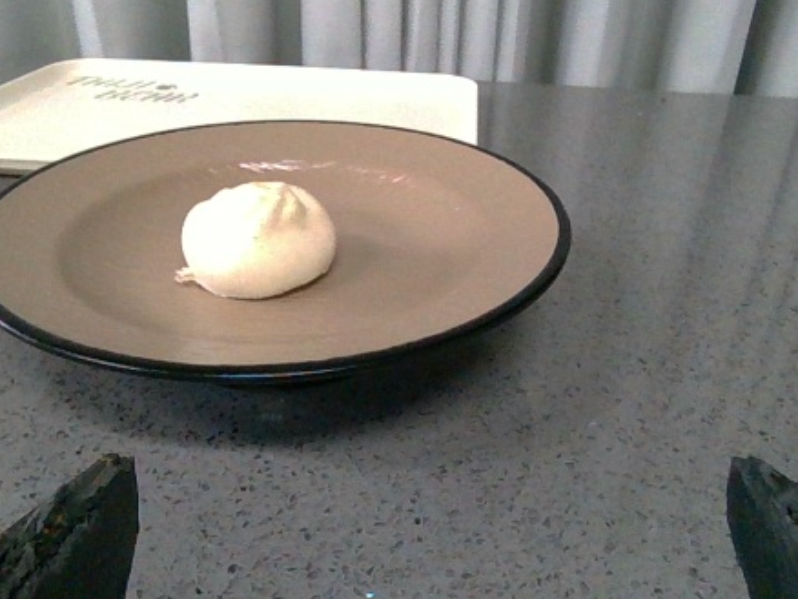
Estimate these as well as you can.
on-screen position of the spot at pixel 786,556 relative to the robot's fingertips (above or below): below
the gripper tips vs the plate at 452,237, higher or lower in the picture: lower
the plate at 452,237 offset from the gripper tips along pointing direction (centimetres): 20.2
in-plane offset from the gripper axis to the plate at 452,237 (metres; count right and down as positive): (+0.031, +0.054)
